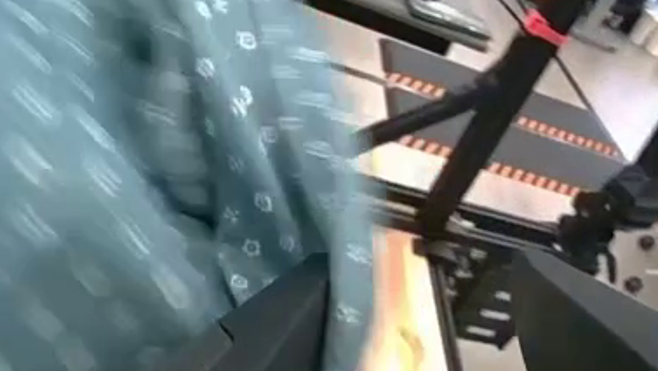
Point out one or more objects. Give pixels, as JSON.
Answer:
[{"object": "patterned teal cloth", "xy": [26, 124]}]

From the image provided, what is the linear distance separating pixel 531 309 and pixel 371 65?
2854mm

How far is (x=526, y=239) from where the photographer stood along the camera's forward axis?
79.4 cm

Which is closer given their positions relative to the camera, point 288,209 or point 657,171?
point 288,209

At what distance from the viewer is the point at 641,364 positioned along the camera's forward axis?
2.39 inches

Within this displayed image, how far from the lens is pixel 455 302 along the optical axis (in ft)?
2.698

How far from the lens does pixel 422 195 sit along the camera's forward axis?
0.787 m

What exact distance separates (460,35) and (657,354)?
100.1cm

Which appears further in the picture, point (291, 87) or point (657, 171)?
point (657, 171)

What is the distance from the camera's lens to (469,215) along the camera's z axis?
31.17 inches

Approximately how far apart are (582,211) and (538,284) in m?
0.760

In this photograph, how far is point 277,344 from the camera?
0.069 meters

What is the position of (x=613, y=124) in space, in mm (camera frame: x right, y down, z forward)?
(1749, -376, 3320)

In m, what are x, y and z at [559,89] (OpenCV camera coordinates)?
(1.463, -0.608, 3.458)

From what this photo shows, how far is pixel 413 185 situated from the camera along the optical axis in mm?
811

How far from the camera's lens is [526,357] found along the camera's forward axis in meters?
0.095

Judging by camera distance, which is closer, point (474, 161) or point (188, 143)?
point (188, 143)

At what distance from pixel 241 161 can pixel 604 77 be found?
4.408 meters
